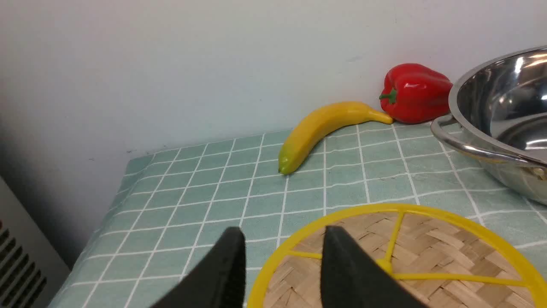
**is the camera less than 20 cm away from the spot at (252, 159)**
no

**Can you measure the spot at (417, 186) to the spot at (135, 202) in cm?**
35.9 cm

**How far is the spot at (135, 202) from me, looking through this camera in cm?**
52.3 cm

**From the camera, how far is the spot at (30, 120) in cm?**
63.1 cm

**Would you say the spot at (417, 186) sits under 90 cm away from the camera?**
yes

**Measure the straight-line distance from the spot at (252, 159) to the spot at (393, 58). Measure in cm.**
24.4 cm

**How far does the camera sit from the spot at (286, 94) in cm?**
58.3 cm

